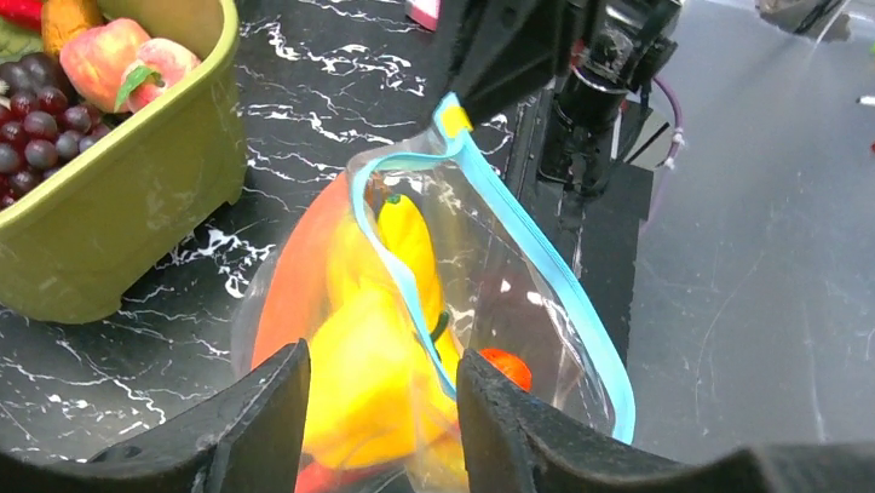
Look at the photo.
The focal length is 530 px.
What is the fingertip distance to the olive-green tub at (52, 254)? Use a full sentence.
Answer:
The separation between the fingertips and the olive-green tub at (52, 254) measures 277 mm.
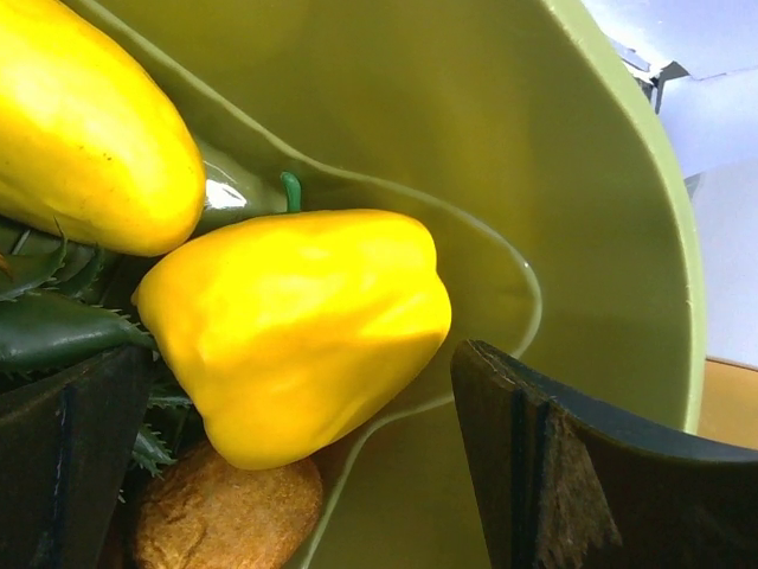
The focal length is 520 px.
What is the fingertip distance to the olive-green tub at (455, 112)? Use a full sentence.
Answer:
The separation between the fingertips and the olive-green tub at (455, 112) measures 77 mm.
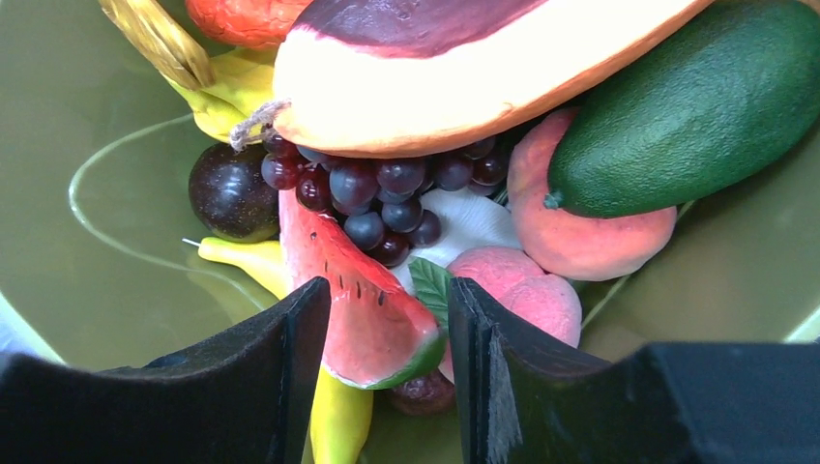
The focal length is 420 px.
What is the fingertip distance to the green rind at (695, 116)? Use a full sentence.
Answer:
The separation between the fingertips and the green rind at (695, 116) measures 110 mm.
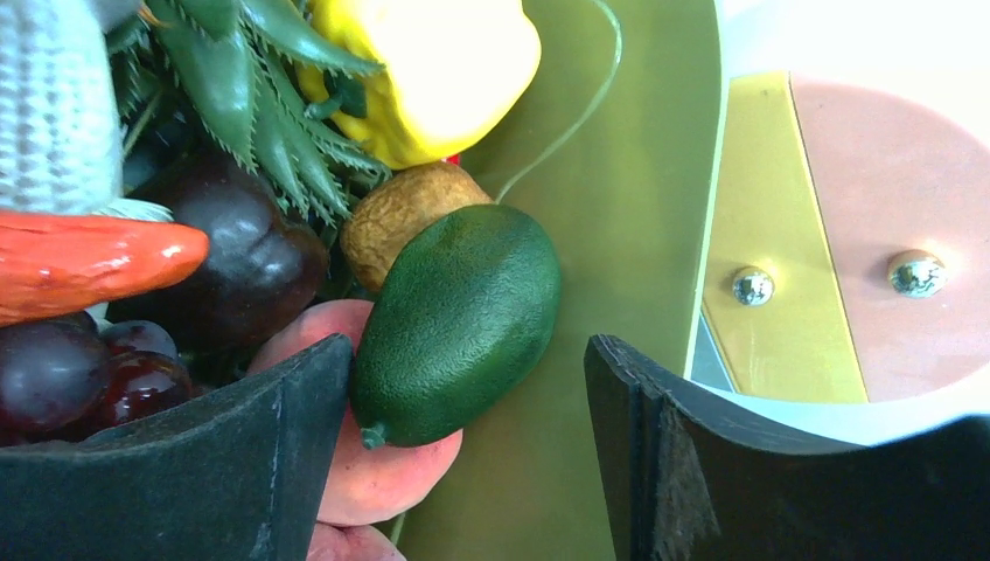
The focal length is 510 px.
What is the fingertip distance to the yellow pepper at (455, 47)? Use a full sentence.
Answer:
The separation between the fingertips and the yellow pepper at (455, 47) measures 105 mm.
